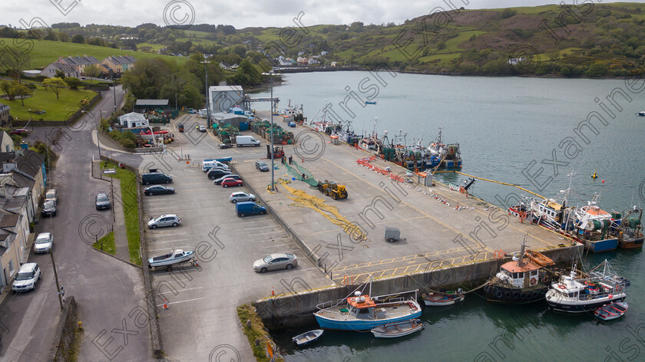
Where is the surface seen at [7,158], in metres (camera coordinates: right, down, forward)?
(-26.13, -1.88, 36.12)

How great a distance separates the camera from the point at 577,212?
3619 cm

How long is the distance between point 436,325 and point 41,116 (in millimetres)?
67062

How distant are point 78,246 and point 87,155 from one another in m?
26.3

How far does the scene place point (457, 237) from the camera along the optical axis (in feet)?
106

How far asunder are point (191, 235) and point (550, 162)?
56421 millimetres

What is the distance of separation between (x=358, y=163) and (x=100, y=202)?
29152mm

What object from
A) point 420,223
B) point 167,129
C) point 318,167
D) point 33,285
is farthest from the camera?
point 167,129

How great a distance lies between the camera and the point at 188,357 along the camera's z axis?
19141 millimetres

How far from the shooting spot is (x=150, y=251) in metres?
29.2

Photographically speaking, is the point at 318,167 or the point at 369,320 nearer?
the point at 369,320

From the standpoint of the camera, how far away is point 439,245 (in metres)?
31.1

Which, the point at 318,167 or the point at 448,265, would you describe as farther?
the point at 318,167

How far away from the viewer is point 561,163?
65.9 meters

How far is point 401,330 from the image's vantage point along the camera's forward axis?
80.7 feet

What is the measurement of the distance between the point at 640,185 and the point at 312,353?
51.2 m

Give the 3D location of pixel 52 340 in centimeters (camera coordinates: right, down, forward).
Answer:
(-1211, 718, 1955)

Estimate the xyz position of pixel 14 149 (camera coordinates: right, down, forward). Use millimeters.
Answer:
(-32748, -3393, 46406)

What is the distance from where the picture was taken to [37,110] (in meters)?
68.3

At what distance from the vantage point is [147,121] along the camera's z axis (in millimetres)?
68875

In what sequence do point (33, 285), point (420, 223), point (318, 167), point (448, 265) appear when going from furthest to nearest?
point (318, 167)
point (420, 223)
point (448, 265)
point (33, 285)

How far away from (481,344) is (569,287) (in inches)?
295

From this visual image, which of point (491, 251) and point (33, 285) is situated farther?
point (491, 251)
